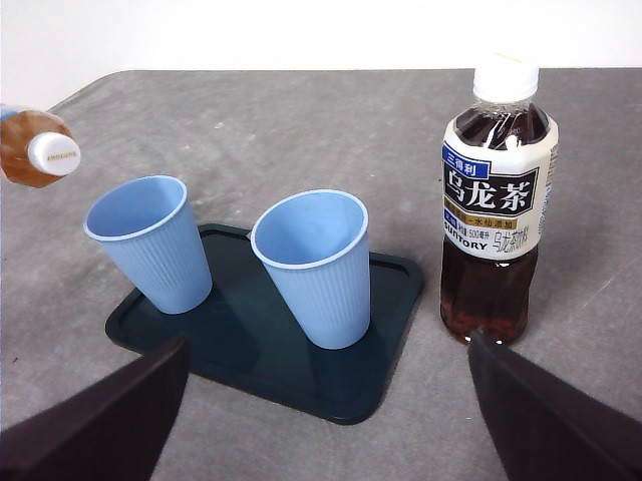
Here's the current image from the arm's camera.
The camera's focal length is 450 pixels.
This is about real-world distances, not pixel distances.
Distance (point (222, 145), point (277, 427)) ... 17.1 inches
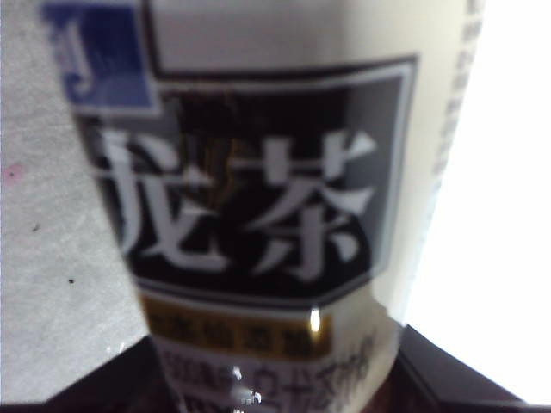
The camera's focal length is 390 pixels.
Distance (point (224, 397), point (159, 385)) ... 0.7 inches
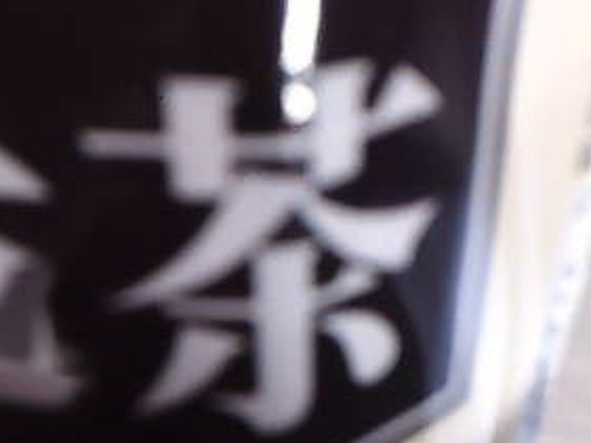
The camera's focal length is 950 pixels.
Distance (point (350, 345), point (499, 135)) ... 0.6 inches
